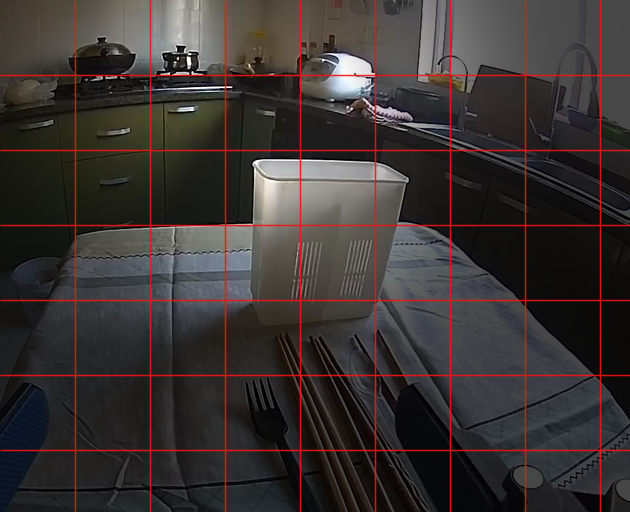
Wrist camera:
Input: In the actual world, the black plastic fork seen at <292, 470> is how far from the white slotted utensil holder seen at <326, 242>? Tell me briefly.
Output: Around 0.21 meters, point to point.
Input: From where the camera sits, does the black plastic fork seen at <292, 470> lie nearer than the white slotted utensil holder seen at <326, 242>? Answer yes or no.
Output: yes
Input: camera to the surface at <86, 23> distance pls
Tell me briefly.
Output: Maybe 1.70 meters.
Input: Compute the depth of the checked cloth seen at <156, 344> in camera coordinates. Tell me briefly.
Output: 0.37 meters or so.
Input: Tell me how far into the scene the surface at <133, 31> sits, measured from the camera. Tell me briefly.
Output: The depth is 1.89 meters.
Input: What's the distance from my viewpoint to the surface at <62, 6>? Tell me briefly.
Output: Somewhere near 1.58 meters.
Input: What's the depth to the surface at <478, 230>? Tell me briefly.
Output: Its depth is about 1.11 meters.
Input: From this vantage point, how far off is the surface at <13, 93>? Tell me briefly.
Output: That's 1.37 meters.
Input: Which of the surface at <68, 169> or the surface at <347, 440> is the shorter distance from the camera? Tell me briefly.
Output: The closer one is the surface at <347, 440>.
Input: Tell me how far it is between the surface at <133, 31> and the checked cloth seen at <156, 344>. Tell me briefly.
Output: My estimate is 2.15 meters.
